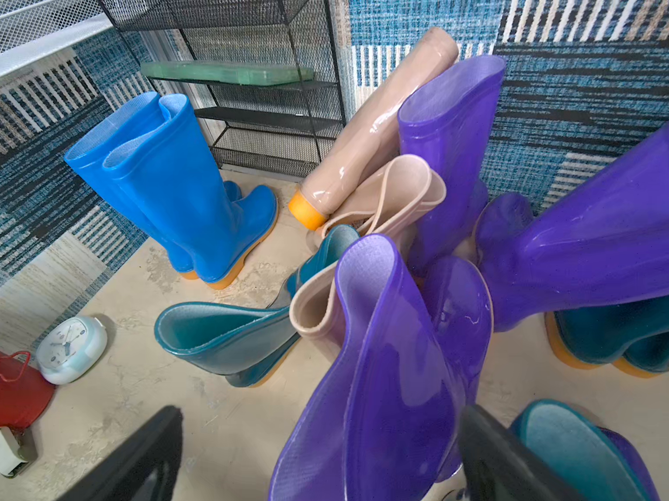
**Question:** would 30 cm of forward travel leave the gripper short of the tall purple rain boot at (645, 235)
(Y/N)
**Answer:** N

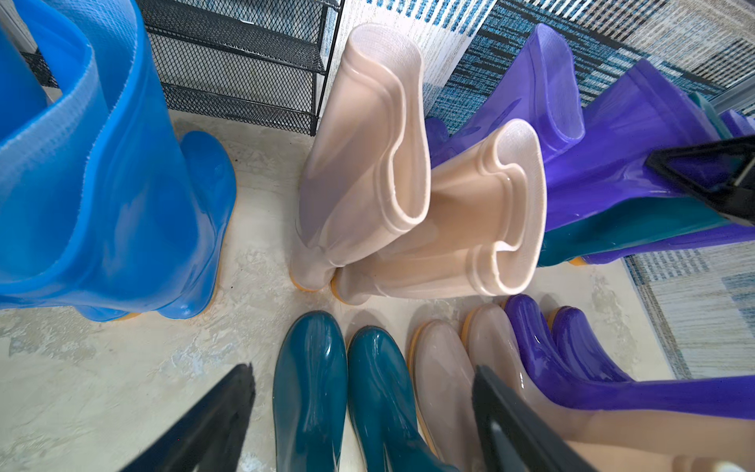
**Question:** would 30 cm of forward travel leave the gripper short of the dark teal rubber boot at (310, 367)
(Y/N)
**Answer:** N

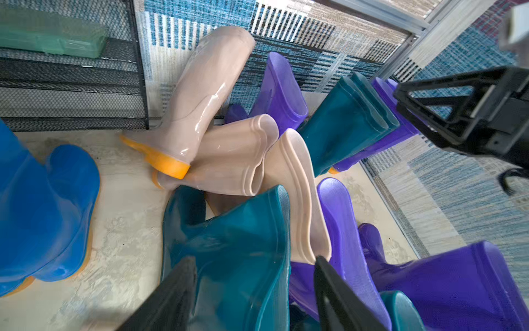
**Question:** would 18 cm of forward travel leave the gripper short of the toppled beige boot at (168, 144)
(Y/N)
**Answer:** Y

